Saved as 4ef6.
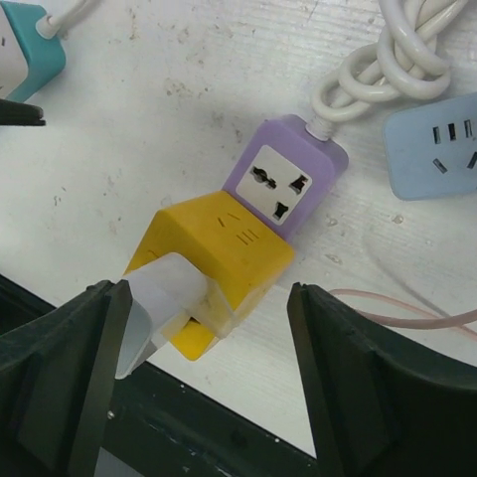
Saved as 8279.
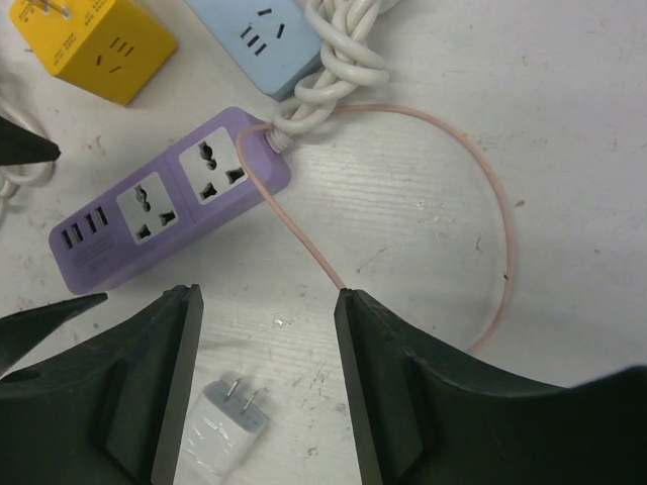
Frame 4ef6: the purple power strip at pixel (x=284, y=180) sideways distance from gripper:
4 cm right.
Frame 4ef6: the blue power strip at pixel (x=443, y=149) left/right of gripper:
Right.
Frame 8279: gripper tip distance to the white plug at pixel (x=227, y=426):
14 cm.
